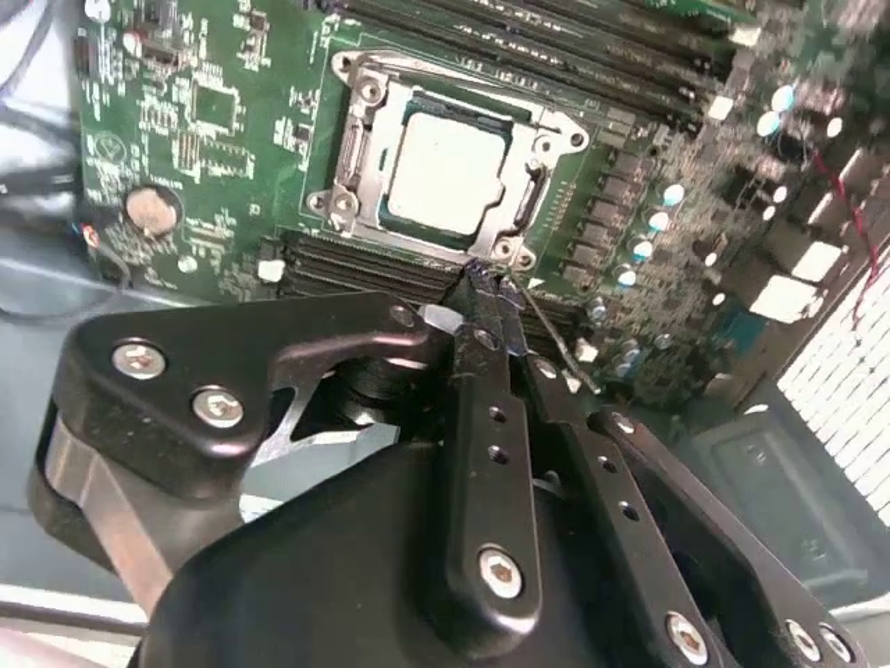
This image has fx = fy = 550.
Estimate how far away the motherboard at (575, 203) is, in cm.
22.6
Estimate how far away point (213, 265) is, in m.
0.250
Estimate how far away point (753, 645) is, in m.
0.078
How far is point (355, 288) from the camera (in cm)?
25.5
